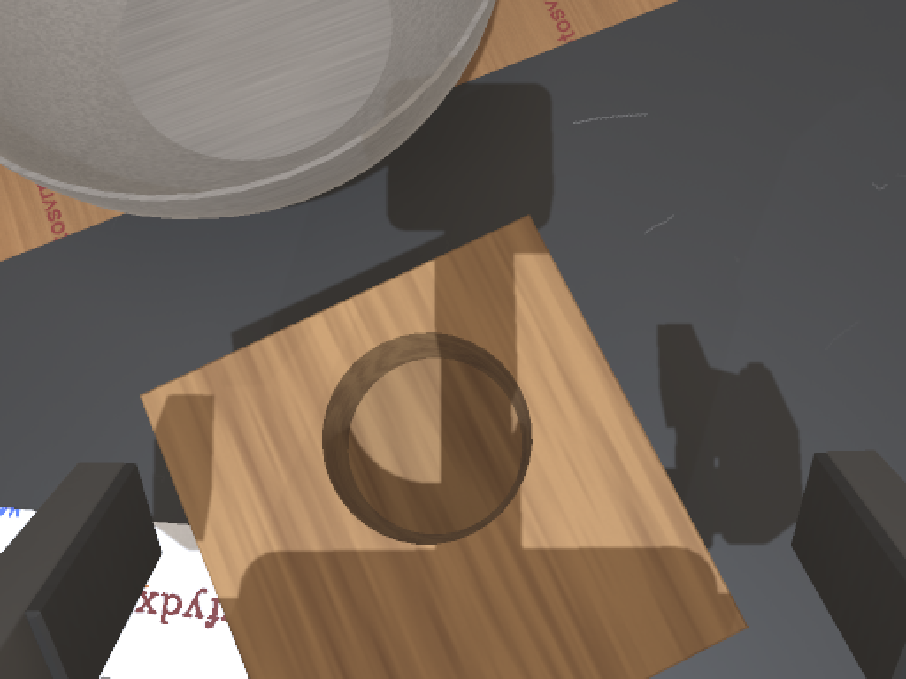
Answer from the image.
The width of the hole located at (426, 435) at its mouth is 4.1 centimetres.
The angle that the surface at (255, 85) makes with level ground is 0°.
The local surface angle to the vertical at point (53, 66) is 47°.
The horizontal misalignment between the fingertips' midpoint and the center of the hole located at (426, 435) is 1.5 centimetres.
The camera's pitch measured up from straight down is 12°.
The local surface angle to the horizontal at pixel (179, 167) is 38°.
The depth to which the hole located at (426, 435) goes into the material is 2.9 centimetres.
